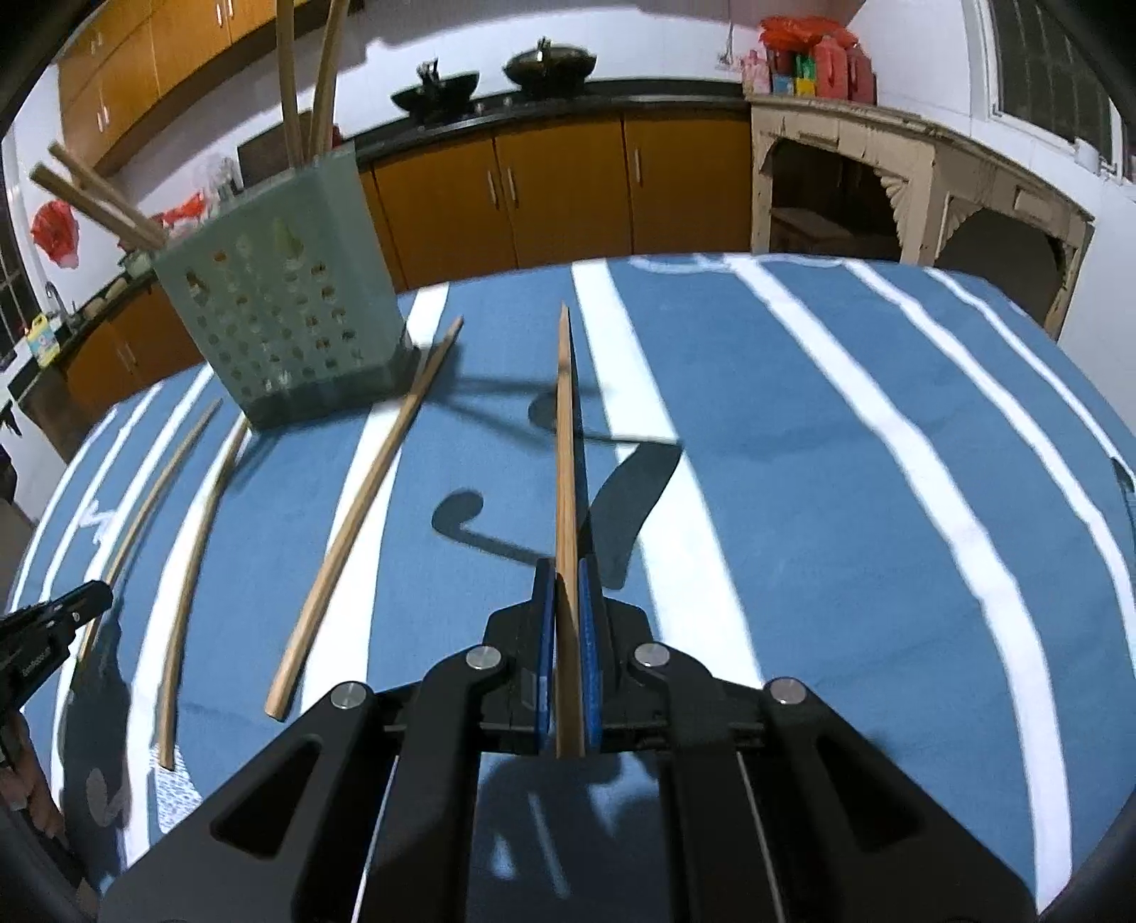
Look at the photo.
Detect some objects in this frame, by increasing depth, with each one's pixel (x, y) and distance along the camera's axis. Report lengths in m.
- gray perforated utensil holder: [287, 293]; 0.182 m
- brown wooden cabinet: [691, 177]; 1.113 m
- brown wooden cabinet: [380, 221]; 1.137 m
- brown wooden cabinet: [444, 207]; 1.139 m
- brown wooden cabinet: [566, 196]; 1.156 m

